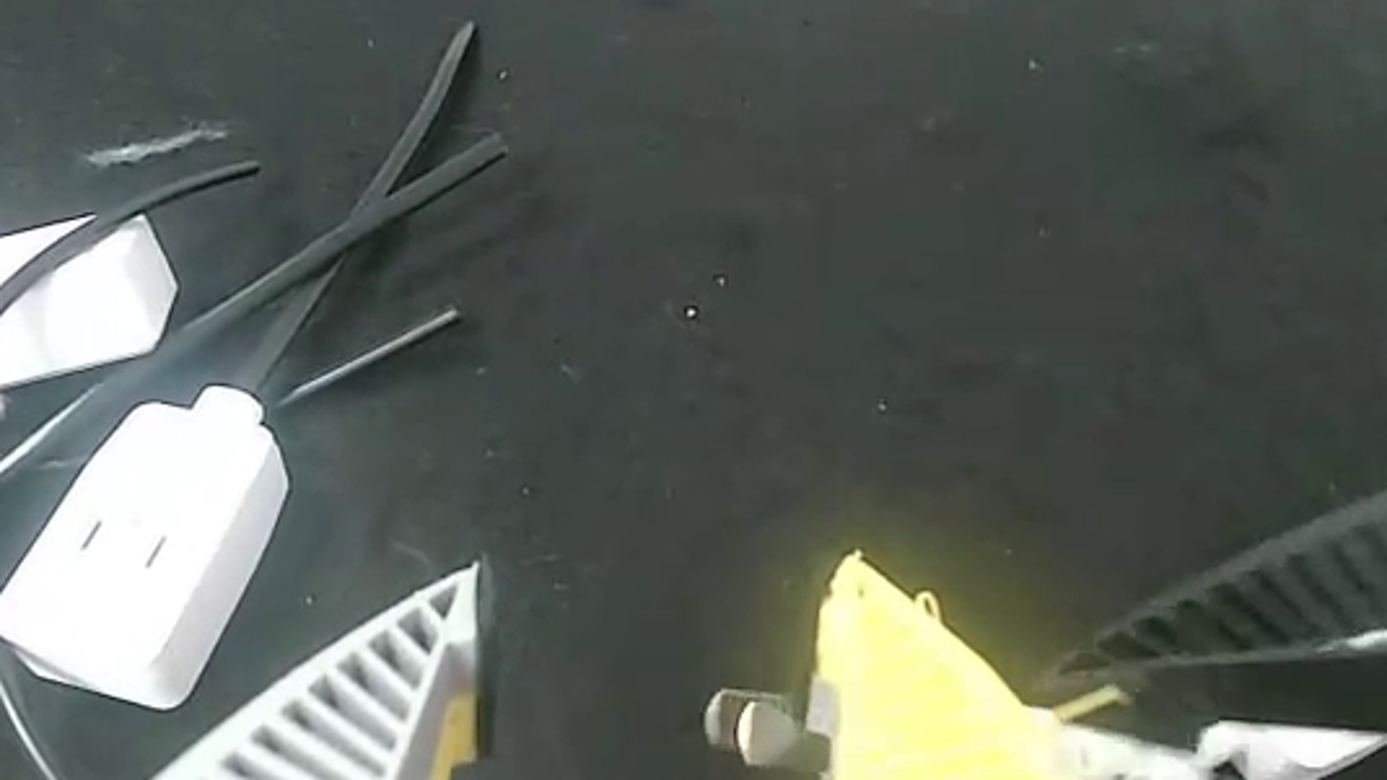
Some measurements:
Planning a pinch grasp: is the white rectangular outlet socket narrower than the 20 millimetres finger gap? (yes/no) No.
